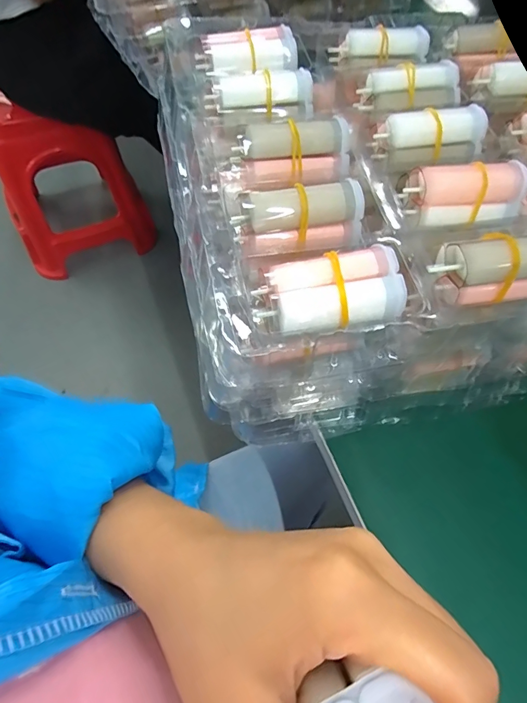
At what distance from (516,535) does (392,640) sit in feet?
1.850

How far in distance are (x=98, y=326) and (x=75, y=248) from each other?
0.239 metres

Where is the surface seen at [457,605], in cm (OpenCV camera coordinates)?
(25.8, 33.8, 54.3)

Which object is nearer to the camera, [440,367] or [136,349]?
[440,367]

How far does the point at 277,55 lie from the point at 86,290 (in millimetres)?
1047

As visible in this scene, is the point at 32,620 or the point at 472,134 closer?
the point at 32,620

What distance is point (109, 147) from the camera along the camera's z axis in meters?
0.942

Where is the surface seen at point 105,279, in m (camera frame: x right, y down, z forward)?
(-0.458, -0.208, 1.184)

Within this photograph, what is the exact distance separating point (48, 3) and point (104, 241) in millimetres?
520

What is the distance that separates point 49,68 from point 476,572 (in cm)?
107.7

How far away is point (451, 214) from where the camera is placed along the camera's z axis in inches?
9.21

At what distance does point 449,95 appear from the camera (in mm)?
286

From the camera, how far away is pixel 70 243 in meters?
1.050

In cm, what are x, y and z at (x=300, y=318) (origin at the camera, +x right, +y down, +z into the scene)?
(1.7, -1.5, 18.9)

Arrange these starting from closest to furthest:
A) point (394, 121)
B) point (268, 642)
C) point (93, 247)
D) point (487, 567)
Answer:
point (268, 642), point (394, 121), point (487, 567), point (93, 247)

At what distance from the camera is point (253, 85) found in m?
0.262

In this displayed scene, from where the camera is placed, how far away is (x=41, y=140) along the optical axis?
2.725 feet

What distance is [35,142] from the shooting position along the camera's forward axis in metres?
0.832

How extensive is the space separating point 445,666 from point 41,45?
949 mm

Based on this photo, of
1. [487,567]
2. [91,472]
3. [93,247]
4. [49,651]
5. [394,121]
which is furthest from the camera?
[93,247]

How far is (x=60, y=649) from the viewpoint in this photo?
14.7 centimetres

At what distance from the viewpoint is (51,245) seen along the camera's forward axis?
1.036m

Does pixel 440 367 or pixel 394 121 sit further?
pixel 440 367
